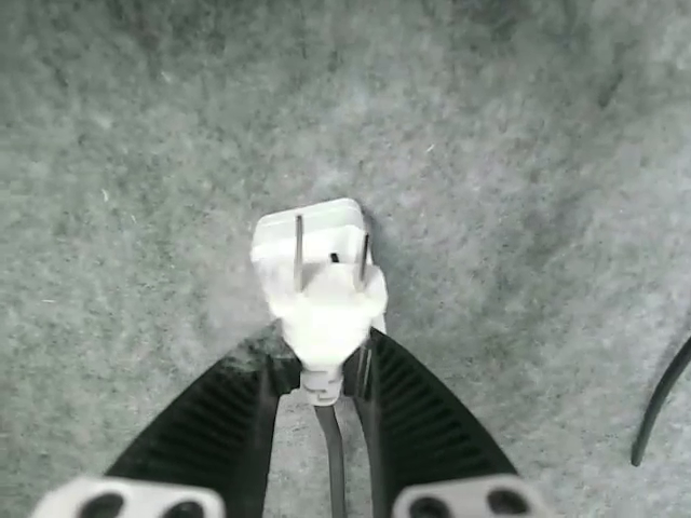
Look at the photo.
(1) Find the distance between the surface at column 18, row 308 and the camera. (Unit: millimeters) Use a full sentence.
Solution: The camera sees the surface at column 18, row 308 at a depth of 152 millimeters.
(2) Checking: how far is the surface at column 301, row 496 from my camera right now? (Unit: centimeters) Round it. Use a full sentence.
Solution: Looking through the camera, the surface at column 301, row 496 is about 19 centimeters away.
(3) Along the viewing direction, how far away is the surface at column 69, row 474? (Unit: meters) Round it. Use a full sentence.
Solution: Relative to the camera, the surface at column 69, row 474 sits at a depth of 0.18 meters.
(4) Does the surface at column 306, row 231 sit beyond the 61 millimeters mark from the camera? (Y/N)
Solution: Y.
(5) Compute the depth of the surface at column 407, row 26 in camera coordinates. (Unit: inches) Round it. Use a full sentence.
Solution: The distance between the lens and the surface at column 407, row 26 is 5 inches.
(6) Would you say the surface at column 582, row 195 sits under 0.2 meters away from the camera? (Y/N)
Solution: Y.
